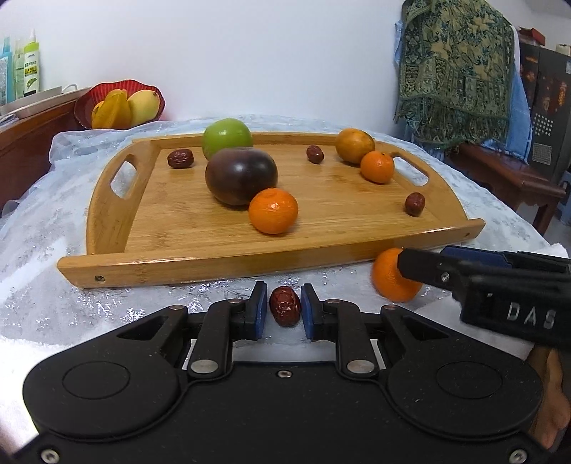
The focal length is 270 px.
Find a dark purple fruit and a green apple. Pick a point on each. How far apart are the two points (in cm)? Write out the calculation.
Dark purple fruit: pixel (241, 175), depth ≈ 21.0 cm
Green apple: pixel (227, 137), depth ≈ 27.3 cm
Gap in the image plane ≈ 6.1 cm
Depth gap = 27.3 − 21.0 = 6.3 cm
Distance = √(gap in the image plane² + depth gap²) = √(6.1² + 6.3²) = 8.8 cm
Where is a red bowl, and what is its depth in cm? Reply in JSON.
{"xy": [132, 85], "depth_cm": 52.4}
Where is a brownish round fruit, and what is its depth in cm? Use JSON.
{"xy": [354, 145], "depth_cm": 32.0}
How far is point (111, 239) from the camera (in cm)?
16.8
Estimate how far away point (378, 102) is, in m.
0.771
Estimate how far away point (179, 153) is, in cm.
28.5
